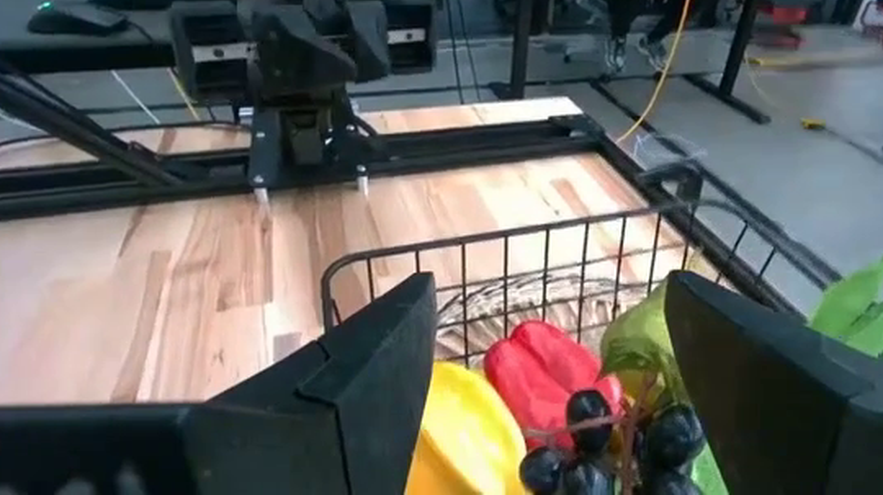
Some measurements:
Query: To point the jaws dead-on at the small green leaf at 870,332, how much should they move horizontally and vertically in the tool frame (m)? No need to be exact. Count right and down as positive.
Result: [0.18, 0.11]
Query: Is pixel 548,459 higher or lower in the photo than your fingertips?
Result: lower
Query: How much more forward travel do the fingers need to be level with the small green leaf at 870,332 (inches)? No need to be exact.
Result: 6
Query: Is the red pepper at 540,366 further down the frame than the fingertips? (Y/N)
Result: Y
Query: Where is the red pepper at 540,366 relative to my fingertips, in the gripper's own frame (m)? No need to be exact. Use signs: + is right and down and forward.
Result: [0.01, 0.13, 0.15]
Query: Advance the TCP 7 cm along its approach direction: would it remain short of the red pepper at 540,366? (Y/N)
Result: Y
